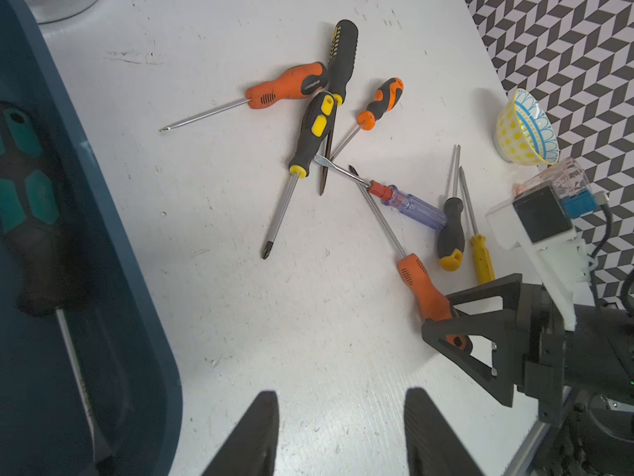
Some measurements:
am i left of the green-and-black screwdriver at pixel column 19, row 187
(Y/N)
N.

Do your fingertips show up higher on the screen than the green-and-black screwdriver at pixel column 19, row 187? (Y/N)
N.

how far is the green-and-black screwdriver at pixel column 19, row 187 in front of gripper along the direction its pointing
Approx. 6.8 centimetres.

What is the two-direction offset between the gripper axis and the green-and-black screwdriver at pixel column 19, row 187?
Left: 14.1 centimetres, up: 3.9 centimetres.

